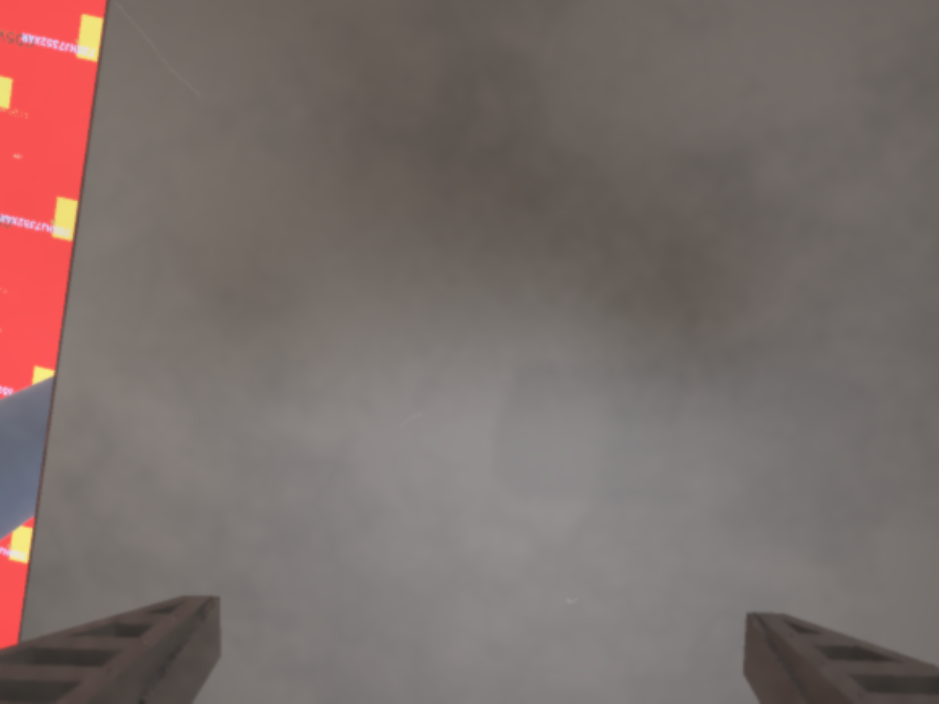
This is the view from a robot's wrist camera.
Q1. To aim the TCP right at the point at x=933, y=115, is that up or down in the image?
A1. up

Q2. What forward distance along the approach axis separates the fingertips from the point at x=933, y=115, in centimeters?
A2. 7.3

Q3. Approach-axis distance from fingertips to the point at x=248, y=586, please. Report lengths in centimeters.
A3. 7.9

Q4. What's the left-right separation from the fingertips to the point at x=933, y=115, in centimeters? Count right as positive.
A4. +10.5

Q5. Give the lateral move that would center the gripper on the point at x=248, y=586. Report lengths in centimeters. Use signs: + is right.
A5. -6.2

